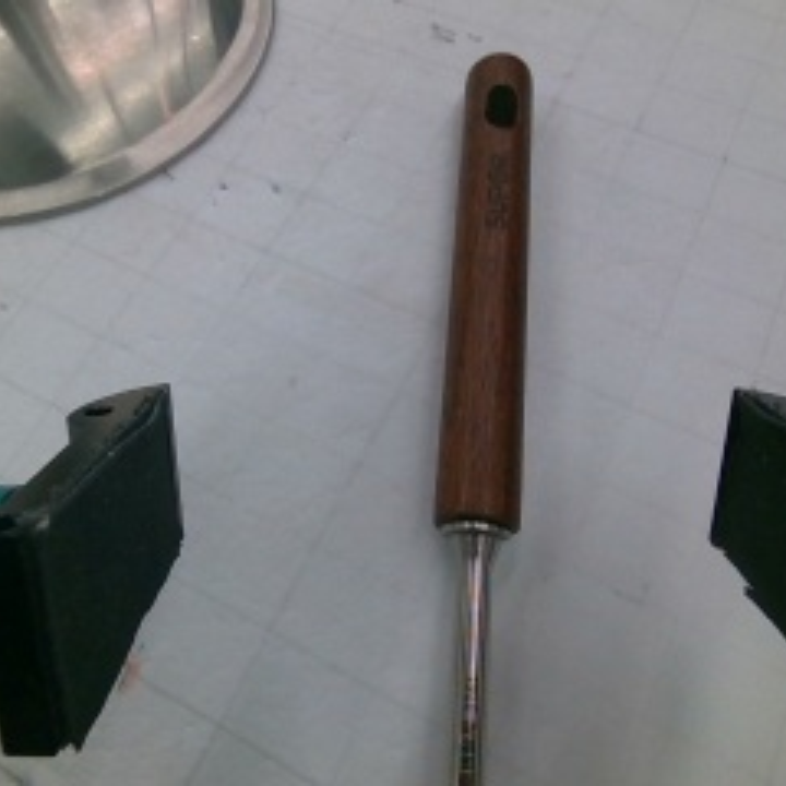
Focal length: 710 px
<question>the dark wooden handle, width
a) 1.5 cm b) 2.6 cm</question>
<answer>a)</answer>
